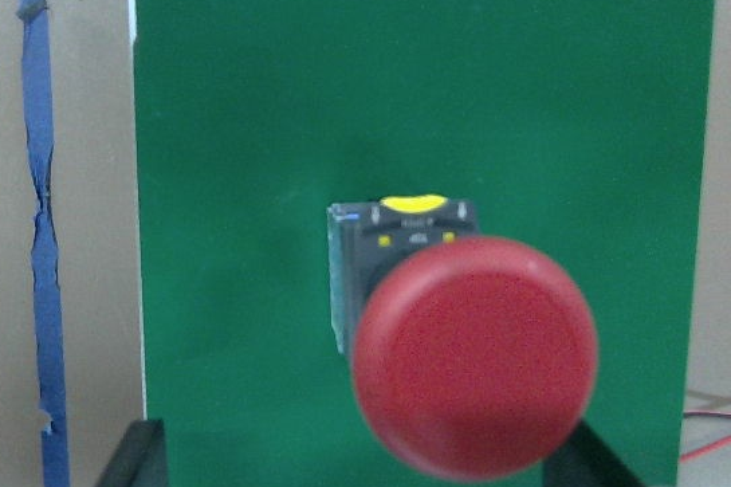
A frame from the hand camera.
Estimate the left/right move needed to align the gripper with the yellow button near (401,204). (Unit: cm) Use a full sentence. Seen from the wrist camera, the yellow button near (401,204) is offset from the fingertips by 1.1 cm right.
